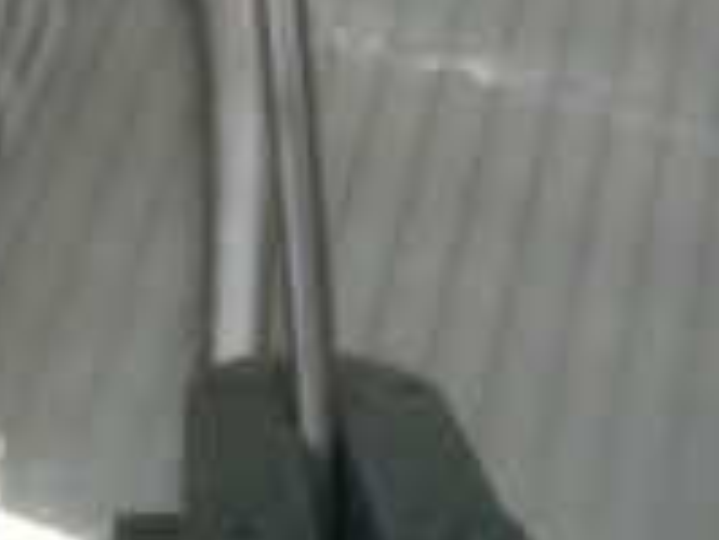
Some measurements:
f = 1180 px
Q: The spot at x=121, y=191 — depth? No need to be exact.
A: Around 20 centimeters
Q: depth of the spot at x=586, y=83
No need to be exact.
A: Around 23 centimeters
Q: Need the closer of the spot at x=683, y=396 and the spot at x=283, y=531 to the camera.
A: The spot at x=283, y=531
